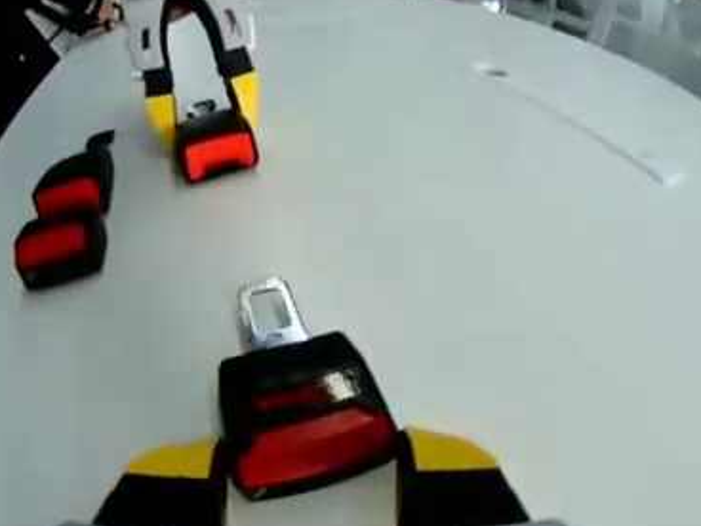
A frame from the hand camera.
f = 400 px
Work out how much farther pixel [218, 199] lies from the camera than pixel [263, 477] does. In cm, please. Return JSON.
Answer:
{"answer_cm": 13.6}
Let me know the depth of pixel [216, 359]. In cm, please. Return JSON.
Answer:
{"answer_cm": 15.1}
is pixel [164, 42] behind pixel [92, 300] depth-wise
Return JSON.
Answer:
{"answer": true}
Pixel [353, 136] and pixel [500, 61]: which of them is farther from the lens? Return JSON.
Answer:
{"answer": "pixel [500, 61]"}
Can you estimate how far pixel [92, 300] is from pixel [216, 359]? In cm, please. Return JSON.
Answer:
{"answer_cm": 8.0}
